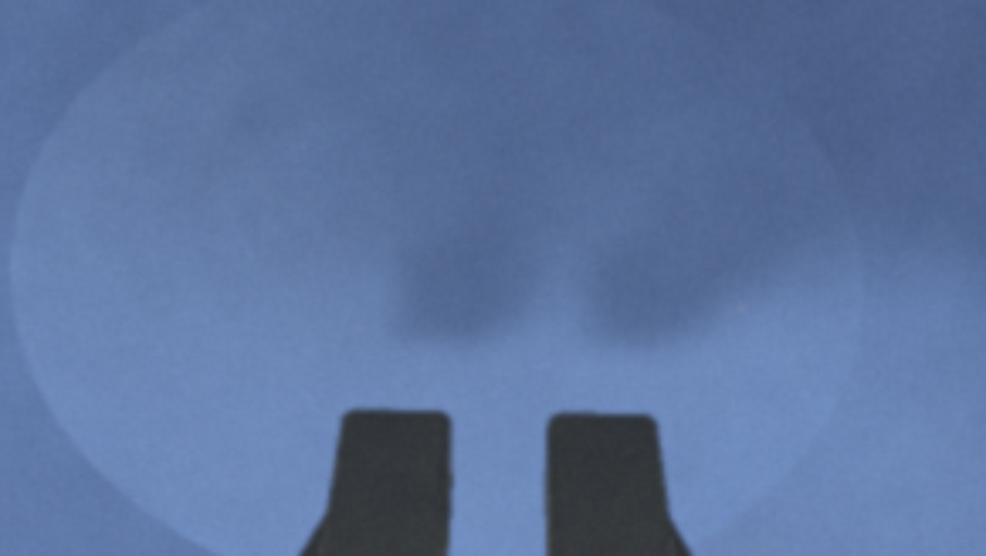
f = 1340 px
[request] Would the hand remain short of pixel (435, 374) following a 2.3 cm forward move along its axis? Reply YES or NO.
[reply] NO
[request] Would the hand remain short of pixel (72, 35) following a 2 cm forward move along its axis? Reply YES or NO.
[reply] NO
[request] End effector frame, image vertical: up or down toward the bowl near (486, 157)?
[reply] Should be up.
[request] lateral/vertical alignment correction for pixel (72, 35)
[reply] Slide 2.9 cm left and 3.0 cm up.
[request] Tell me the sideways offset of the bowl relative to the end effector.
[reply] About 0.1 cm left.
[request] What's the approach-axis offset to the bowl from the fingertips?
[reply] 1.1 cm.
